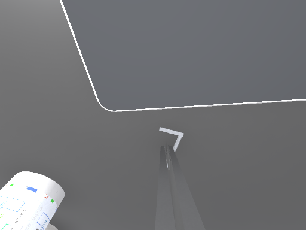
The hex key near (175,133) or the phone near (190,51): which one is farther away from the camera?
Options: the phone | the hex key
the hex key
Please tell me the depth of pixel (13,155) as seen from the camera.
Options: 33.7 centimetres | 16.3 centimetres
16.3 centimetres
For my depth test, please say which of pixel (132,168) and pixel (30,101) is the farther object.
Options: pixel (132,168) | pixel (30,101)
pixel (132,168)
dist pixel (30,101) to pixel (132,168)?
Options: 4.9 centimetres | 10.1 centimetres
10.1 centimetres
I'm trying to figure out how much farther back pixel (35,171) is than pixel (242,58). Any idea?
Options: 4.6 centimetres | 2.2 centimetres | 19.8 centimetres | 9.6 centimetres
9.6 centimetres
What's the camera's distance to pixel (101,229)?
Options: 14.2 centimetres | 41.8 centimetres | 8.3 centimetres | 24.4 centimetres
24.4 centimetres
what is distance between the hex key near (175,133) and the phone near (190,51)
Options: 1.8 centimetres | 5.9 centimetres | 3.2 centimetres
5.9 centimetres
quick q: pixel (58,218) under 12 centimetres from the cam?
Options: No | Yes
No
